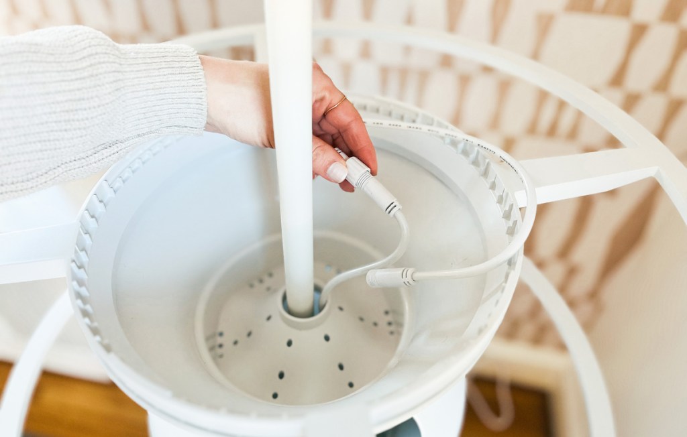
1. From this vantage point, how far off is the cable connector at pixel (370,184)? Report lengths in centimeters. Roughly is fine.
60
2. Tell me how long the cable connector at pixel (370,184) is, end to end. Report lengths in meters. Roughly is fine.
0.08
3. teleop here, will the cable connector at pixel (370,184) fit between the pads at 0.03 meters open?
yes
